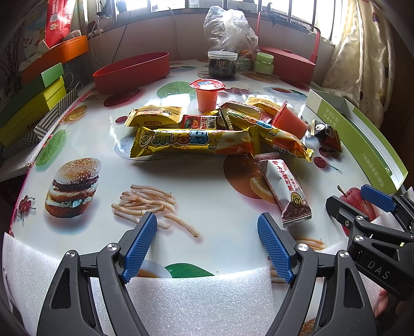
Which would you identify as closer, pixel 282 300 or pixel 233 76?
pixel 282 300

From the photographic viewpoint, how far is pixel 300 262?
0.06m

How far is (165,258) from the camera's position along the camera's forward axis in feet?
0.34

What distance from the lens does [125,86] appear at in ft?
0.92

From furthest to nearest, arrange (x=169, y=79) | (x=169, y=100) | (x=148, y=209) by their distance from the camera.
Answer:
(x=169, y=79)
(x=169, y=100)
(x=148, y=209)

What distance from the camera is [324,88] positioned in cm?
51.7

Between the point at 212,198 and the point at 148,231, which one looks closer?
the point at 148,231

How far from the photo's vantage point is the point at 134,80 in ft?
0.92

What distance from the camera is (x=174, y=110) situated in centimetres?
19.5

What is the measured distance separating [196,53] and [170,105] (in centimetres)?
42.1

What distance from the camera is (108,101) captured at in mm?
265

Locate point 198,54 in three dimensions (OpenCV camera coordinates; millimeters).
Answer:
(-26, -453, 476)

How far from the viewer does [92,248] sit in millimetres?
101

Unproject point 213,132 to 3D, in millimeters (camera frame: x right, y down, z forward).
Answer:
(8, -40, 149)

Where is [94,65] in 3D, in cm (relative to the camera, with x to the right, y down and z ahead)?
(-44.2, -42.7, 40.1)

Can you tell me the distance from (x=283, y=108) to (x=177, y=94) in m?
0.18

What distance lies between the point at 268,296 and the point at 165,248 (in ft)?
0.28

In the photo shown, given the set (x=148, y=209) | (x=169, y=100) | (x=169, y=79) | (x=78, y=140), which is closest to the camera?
(x=148, y=209)

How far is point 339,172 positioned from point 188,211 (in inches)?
7.49

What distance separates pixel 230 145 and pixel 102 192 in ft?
0.44

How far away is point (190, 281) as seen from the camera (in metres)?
0.09

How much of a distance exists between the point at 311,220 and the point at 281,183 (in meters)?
0.05
